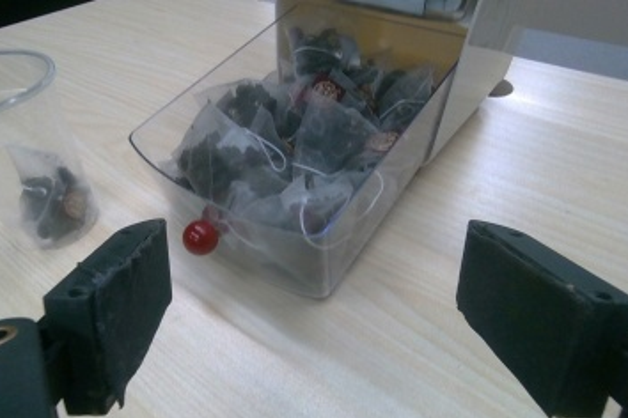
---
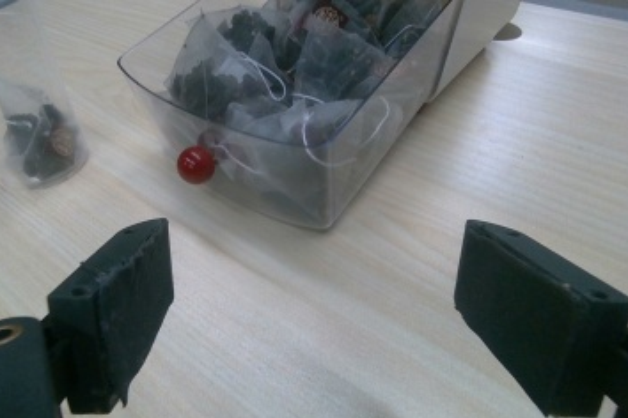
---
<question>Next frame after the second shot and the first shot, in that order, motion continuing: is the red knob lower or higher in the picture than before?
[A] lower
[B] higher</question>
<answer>[A]</answer>
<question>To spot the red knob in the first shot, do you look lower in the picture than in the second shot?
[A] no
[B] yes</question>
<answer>[B]</answer>
